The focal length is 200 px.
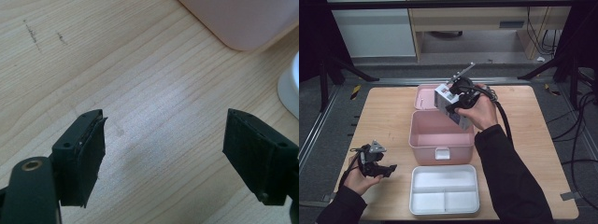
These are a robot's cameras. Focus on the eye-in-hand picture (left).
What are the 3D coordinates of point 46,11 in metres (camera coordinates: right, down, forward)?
(-0.095, -0.093, 0.184)

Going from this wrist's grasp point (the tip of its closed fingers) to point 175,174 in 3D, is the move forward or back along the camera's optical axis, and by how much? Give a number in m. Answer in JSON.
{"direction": "forward", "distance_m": 0.026}

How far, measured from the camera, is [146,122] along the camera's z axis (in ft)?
0.494

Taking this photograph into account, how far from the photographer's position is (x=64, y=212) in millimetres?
134

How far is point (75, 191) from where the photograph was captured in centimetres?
7.1

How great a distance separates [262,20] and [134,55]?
93mm

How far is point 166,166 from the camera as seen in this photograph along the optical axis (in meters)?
0.141

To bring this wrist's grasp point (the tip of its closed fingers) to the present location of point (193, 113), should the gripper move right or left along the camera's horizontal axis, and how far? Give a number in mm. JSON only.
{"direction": "right", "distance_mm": 26}

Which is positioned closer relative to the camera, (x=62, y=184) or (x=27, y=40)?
(x=62, y=184)

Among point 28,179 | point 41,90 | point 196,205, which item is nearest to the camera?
point 28,179

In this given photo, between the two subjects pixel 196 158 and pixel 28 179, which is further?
pixel 196 158

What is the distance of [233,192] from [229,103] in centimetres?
6.3

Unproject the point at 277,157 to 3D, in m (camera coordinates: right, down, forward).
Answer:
(0.043, 0.015, 0.068)

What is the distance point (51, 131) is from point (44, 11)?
114 mm

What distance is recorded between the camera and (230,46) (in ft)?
0.529

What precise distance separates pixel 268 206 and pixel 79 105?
14.9 cm

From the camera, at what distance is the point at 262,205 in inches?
5.21

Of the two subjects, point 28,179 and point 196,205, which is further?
point 196,205

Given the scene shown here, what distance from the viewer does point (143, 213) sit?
0.437 feet

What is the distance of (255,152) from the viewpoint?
0.256ft

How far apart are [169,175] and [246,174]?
0.064 meters

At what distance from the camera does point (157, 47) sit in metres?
0.168

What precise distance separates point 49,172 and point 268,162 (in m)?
0.073

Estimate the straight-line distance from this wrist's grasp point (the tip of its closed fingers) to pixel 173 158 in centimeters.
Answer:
4.0

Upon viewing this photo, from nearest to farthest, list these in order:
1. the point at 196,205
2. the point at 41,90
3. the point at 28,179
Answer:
1. the point at 28,179
2. the point at 196,205
3. the point at 41,90

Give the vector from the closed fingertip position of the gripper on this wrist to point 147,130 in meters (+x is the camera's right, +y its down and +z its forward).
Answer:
(-0.008, 0.006, 0.035)

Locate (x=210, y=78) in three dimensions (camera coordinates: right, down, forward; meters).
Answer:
(0.047, -0.027, 0.159)
